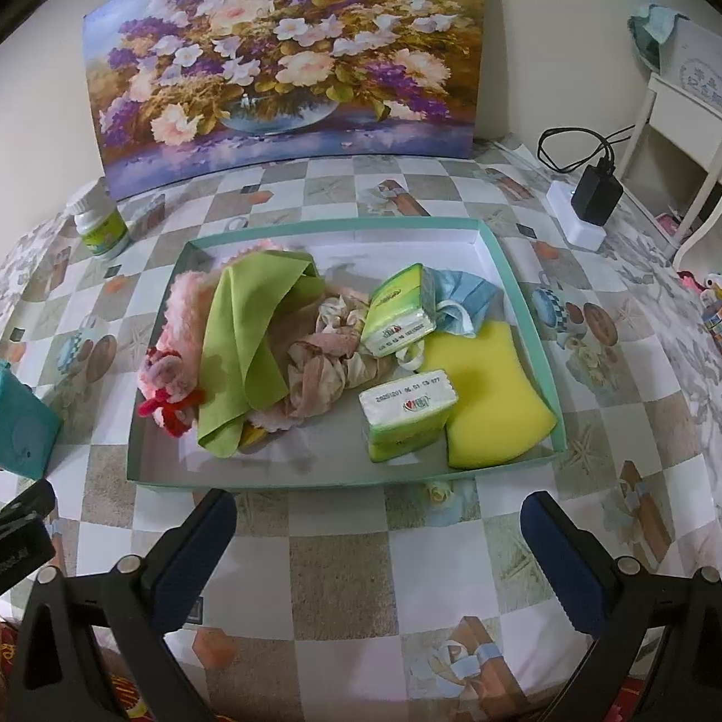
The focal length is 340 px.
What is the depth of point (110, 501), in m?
0.195
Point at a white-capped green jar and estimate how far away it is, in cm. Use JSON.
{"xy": [102, 229], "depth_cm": 27.5}
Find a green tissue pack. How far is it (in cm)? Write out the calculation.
Position in the image: (407, 412)
Opposite edges: (368, 427), (458, 397)
Size in the image = √((458 - 368)² + (427 - 397)²) = 95 px
Physical size ≈ 4.8 cm
Depth = focal length · physical size / size in the image = 340 · 4.8 / 95 = 17.2 cm
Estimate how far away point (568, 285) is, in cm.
30.4
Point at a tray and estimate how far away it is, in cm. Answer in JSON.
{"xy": [355, 251], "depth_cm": 30.3}
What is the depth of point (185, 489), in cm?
20.4
